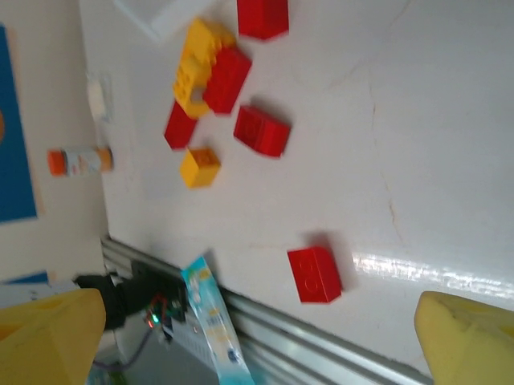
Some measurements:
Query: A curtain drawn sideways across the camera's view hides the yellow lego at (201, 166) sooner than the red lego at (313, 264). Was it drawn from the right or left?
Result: left
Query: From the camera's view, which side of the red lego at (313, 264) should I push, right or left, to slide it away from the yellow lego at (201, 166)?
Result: left
